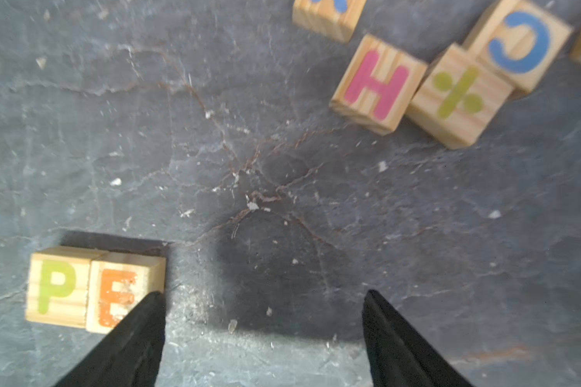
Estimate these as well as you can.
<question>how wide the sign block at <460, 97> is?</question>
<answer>3.1 centimeters</answer>
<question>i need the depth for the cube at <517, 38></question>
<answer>11.0 centimeters</answer>
